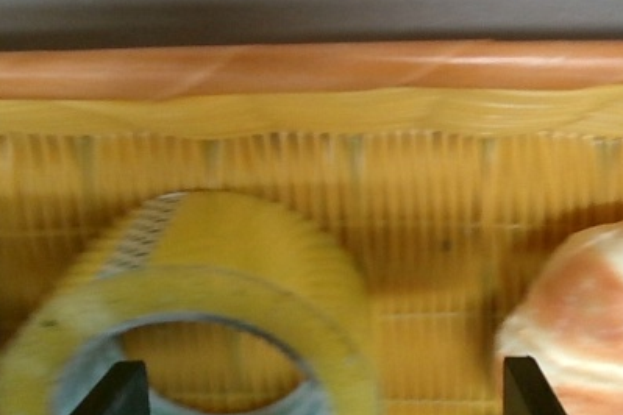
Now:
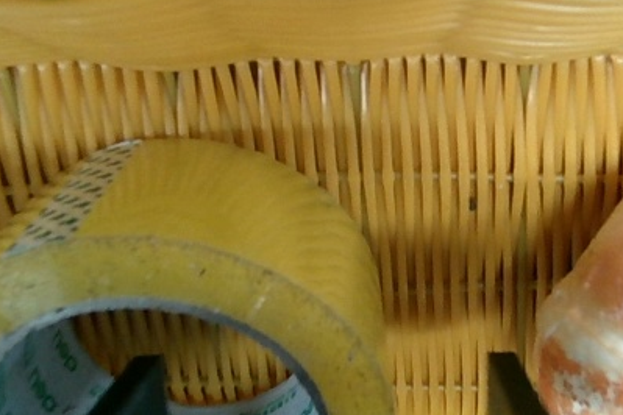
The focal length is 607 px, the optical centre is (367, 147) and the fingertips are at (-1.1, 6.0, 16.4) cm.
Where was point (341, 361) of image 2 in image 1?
[341, 364]
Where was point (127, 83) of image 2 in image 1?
[176, 148]
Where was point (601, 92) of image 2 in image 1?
[545, 159]
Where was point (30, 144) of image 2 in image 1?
[98, 194]
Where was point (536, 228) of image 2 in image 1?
[496, 266]
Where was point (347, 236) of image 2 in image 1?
[346, 269]
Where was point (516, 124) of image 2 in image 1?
[479, 183]
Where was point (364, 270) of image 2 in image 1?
[359, 297]
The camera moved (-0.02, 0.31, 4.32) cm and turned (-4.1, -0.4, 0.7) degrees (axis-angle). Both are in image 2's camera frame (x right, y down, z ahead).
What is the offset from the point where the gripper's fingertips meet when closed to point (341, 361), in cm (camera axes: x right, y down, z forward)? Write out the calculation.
Match in image 1: (341, 364)
Lens distortion: small
Corrected for the turn = (341, 364) rotated by (4.1, 0.4, -0.7) degrees = (348, 316)
Shift in y = 316 − 361 = -45 px
Pixels from centre = 316 − 147 = 169 px
Depth = (focal length × move down − pixels from centre × move ahead) ÷ shift = (607 × 0.31 − 169 × 4.32) ÷ (-45) = (188.17 − 730.08) ÷ (-45) = -541.91 ÷ (-45) = 12.0 cm
Right of the camera = (x − centre x) × depth ÷ focal length = (341 − 367) × 12.0 ÷ 607 = -0.5 cm
Down from the camera = (y − centre y) × depth ÷ focal length = (361 − 147) × 12.0 ÷ 607 = 4.2 cm
From the fingertips = (right, down, depth) − fingertips = (-0.5, 4.2, 12.0) − (-1.1, 6.0, 16.4) = (0.6, -1.8, -4.4) cm
Would the fingertips close on that exact spot? no
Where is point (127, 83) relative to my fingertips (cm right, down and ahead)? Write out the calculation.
Match in image 1: (176, 148)
Lens distortion: small
Corrected for the turn = (176, 148) rotated by (4.1, 0.4, -0.7) degrees = (180, 107)
Shift in x = 180 − 127 = 53 px
Pixels from centre = 180 − 367 = -187 px
Depth = (focal length × move right − pixels from centre × move ahead) ÷ shift = (607 × (-0.02) − (-187) × 4.32) ÷ 53 = (-12.14 − (-807.84)) ÷ 53 = 795.7 ÷ 53 = 15.0 cm
Right of the camera = (x − centre x) × depth ÷ focal length = (127 − 367) × 15.0 ÷ 607 = -5.9 cm
Down from the camera = (y − centre y) × depth ÷ focal length = (83 − 147) × 15.0 ÷ 607 = -1.6 cm
From the fingertips = (right, down, depth) − fingertips = (-5.9, -1.6, 15.0) − (-1.1, 6.0, 16.4) = (-4.8, -7.6, -1.4) cm
Would the fingertips close on that exact spot? no
